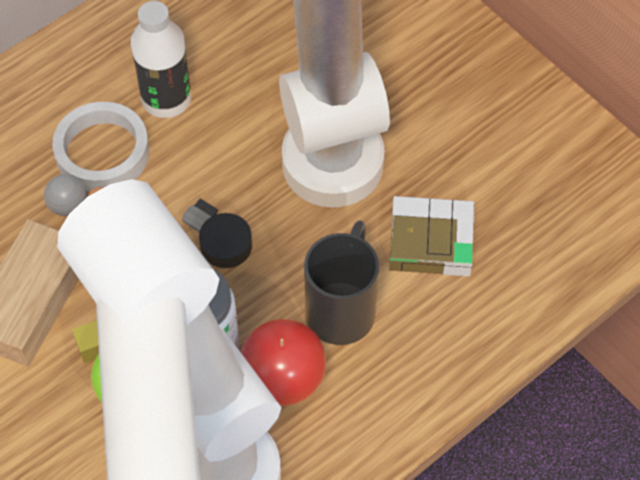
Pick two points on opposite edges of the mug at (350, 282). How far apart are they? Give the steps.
Physical size ≈ 6.8 cm
Edge pixels: (304, 282), (377, 282)
Size in the image = 377 − 304 = 73 px
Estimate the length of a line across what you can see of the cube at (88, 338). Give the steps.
Physical size ≈ 3.4 cm
Edge pixels: (84, 325), (95, 358)
Size in the image = √((95 − 84)² + (358 − 325)²) = 35 px
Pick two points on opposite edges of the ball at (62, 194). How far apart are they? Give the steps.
Physical size ≈ 4.0 cm
Edge pixels: (49, 207), (78, 180)
Size in the image = √((78 − 49)² + (207 − 180)²) = 40 px
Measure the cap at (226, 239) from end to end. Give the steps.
Physical size ≈ 5.7 cm
Edge pixels: (226, 213), (226, 268)
Size in the image = 268 − 213 = 55 px
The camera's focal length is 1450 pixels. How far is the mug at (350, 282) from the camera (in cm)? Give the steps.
Distance = focal length × physical size / size in the image = 1450 × 6.8 / 73 = 135.1 cm
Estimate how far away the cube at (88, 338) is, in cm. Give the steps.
Distance = focal length × physical size / size in the image = 1450 × 3.4 / 35 = 140.9 cm
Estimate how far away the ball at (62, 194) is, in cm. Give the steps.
Distance = focal length × physical size / size in the image = 1450 × 4.0 / 40 = 145.0 cm
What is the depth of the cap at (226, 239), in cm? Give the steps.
Distance = focal length × physical size / size in the image = 1450 × 5.7 / 55 = 150.3 cm
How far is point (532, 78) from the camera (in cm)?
157.4
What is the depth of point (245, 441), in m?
1.19
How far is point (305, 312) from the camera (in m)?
1.41
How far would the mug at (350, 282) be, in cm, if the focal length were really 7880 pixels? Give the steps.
Distance = focal length × physical size / size in the image = 7880 × 6.8 / 73 = 734.0 cm
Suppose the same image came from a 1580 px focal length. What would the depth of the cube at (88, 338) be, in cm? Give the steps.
Distance = focal length × physical size / size in the image = 1580 × 3.4 / 35 = 153.5 cm
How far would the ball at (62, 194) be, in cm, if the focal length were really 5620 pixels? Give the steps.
Distance = focal length × physical size / size in the image = 5620 × 4.0 / 40 = 562.0 cm
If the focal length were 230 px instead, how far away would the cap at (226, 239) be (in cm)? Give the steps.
Distance = focal length × physical size / size in the image = 230 × 5.7 / 55 = 23.8 cm
